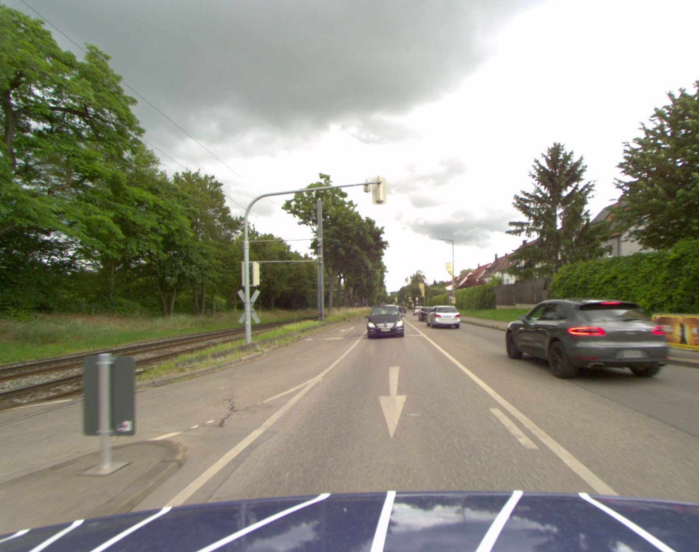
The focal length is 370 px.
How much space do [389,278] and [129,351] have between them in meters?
55.7

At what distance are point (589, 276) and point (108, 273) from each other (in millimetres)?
29715

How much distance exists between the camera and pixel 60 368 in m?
14.6

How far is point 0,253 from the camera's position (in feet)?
68.5

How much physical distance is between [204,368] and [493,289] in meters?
36.0

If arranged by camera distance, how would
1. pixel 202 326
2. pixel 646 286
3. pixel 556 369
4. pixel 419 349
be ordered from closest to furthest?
pixel 556 369
pixel 419 349
pixel 646 286
pixel 202 326

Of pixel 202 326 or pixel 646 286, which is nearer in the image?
pixel 646 286

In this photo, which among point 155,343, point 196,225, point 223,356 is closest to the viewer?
point 223,356

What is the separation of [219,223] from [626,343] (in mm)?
39760

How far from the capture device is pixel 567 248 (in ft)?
94.6

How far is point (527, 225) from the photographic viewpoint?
32633 mm

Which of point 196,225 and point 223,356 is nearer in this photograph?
point 223,356

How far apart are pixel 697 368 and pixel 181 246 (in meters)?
31.7

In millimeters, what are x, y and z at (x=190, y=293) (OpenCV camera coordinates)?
(-15527, 1854, 39644)

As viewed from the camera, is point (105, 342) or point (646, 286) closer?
point (646, 286)

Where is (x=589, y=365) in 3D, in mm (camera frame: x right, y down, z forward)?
(4037, 1480, 5730)

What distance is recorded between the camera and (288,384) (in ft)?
27.2

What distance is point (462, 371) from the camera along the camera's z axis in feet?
27.7

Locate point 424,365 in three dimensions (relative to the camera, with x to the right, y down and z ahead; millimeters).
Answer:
(2063, 2409, 9720)

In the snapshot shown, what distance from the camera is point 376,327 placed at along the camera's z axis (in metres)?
17.3

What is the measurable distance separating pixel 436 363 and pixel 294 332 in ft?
36.4

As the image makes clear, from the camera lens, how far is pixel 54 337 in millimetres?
18768

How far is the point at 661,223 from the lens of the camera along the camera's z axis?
1535 cm
